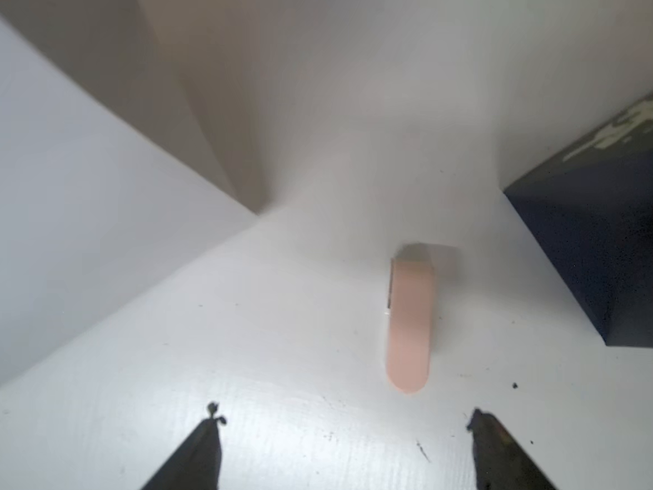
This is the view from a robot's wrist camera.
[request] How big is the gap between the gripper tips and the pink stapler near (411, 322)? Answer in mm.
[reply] ~133 mm
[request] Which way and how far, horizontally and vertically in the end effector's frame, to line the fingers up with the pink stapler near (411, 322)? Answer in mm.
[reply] 41 mm right, then 58 mm down
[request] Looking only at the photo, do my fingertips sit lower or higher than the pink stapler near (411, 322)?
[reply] lower
